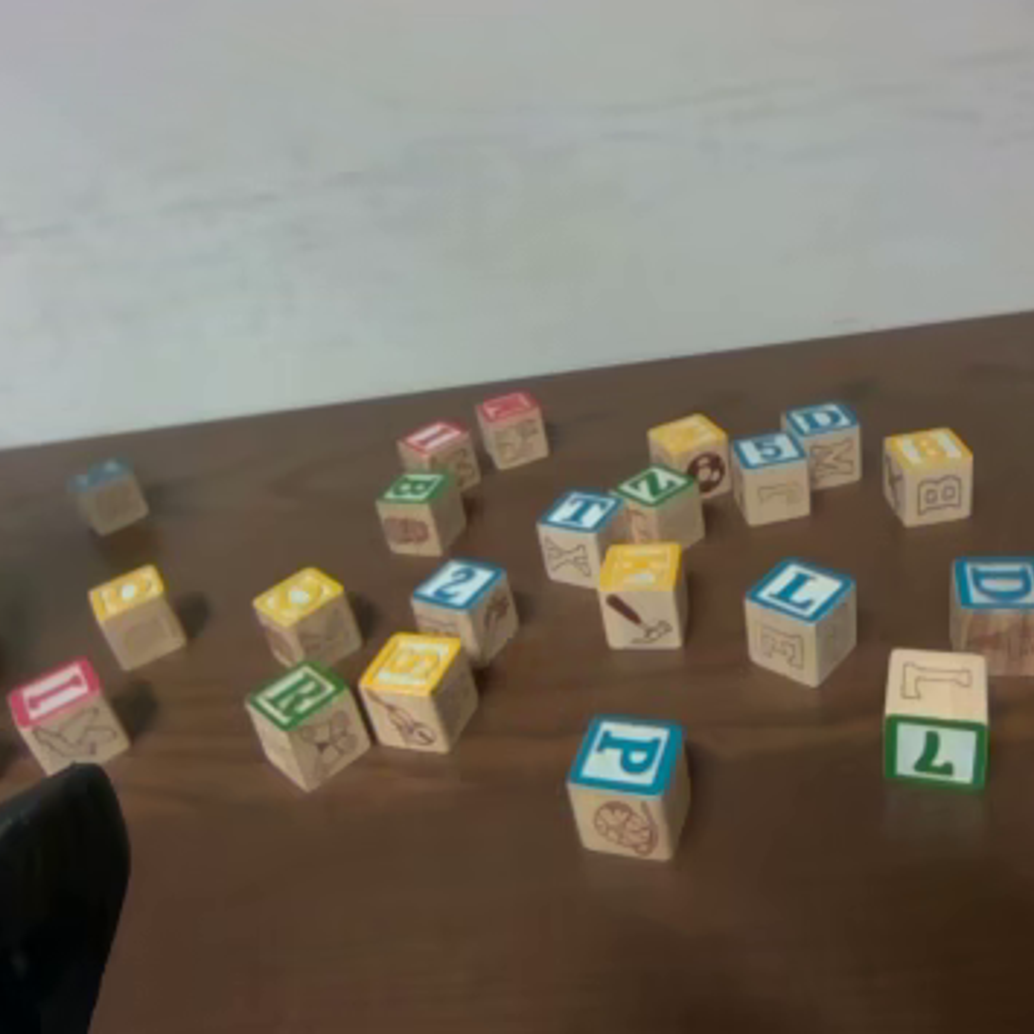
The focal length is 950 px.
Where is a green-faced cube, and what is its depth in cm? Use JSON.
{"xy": [304, 712], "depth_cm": 32.9}
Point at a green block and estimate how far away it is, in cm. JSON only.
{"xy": [933, 747], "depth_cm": 29.0}
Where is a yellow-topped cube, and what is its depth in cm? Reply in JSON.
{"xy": [415, 683], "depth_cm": 33.4}
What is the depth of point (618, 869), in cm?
29.1
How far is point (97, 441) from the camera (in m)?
0.654
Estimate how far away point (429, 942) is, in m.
0.279
